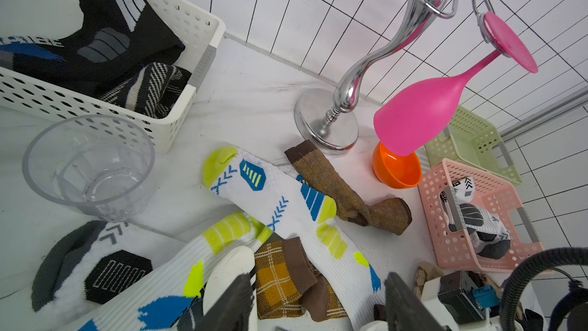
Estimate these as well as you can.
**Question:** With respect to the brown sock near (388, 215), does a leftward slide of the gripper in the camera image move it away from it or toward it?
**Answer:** away from it

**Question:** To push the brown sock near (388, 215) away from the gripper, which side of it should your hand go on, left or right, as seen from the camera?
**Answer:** left

